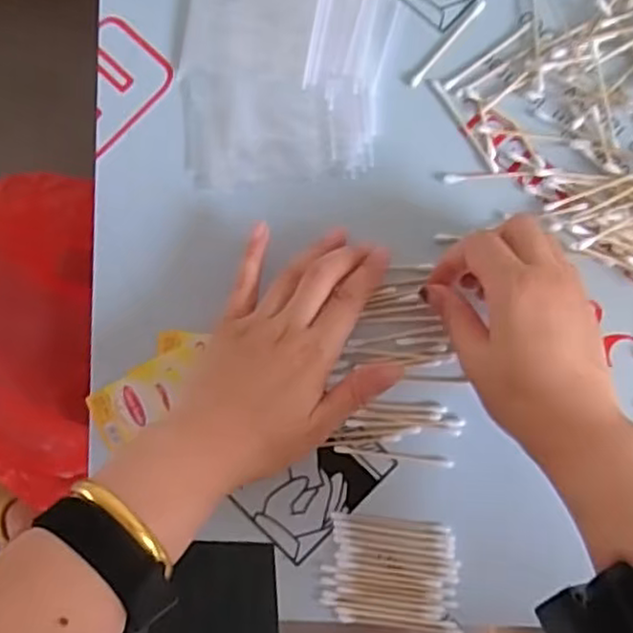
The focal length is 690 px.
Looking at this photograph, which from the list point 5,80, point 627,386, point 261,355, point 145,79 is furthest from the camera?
point 5,80

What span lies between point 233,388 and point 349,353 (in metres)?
0.090

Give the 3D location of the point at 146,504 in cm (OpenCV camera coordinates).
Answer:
(-8.2, 9.0, 32.6)

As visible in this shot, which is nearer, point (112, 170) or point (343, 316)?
point (343, 316)

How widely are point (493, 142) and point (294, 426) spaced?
0.226 metres

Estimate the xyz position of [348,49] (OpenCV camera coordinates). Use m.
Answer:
(0.021, -0.176, 0.460)

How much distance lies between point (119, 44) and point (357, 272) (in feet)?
0.782

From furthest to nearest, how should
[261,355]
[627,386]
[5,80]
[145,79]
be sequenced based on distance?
1. [5,80]
2. [145,79]
3. [627,386]
4. [261,355]

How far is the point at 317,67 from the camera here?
17.92 inches

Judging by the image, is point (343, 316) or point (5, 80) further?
point (5, 80)

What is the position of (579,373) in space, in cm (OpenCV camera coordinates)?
(12.6, 2.7, 33.6)

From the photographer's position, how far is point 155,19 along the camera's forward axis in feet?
1.574

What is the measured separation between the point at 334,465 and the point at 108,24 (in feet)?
1.114

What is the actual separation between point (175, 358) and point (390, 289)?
0.473ft

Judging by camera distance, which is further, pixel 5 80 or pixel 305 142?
pixel 5 80

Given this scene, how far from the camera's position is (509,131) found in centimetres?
45.3

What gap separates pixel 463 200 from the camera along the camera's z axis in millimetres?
446

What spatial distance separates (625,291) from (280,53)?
26.8 cm

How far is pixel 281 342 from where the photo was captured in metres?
0.389

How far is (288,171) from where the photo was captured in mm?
455

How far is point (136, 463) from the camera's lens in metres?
0.341

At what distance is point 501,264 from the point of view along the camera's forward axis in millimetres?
369

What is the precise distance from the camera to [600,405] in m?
0.325
